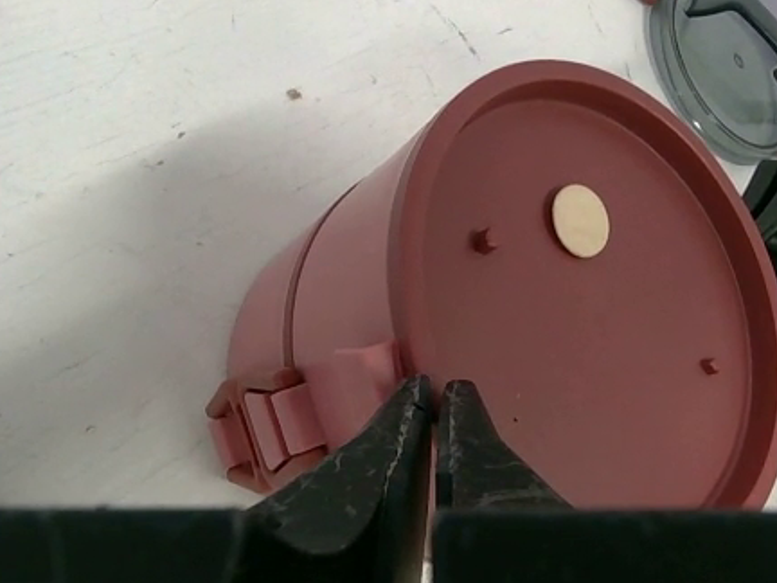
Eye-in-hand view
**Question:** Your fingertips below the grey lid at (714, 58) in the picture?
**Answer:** Yes.

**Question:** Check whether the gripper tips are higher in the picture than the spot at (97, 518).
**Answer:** Yes.

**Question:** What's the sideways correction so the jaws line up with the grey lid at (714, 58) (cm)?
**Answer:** Right: 17.4 cm.

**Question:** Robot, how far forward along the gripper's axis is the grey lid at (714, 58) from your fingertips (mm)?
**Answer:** 359 mm.

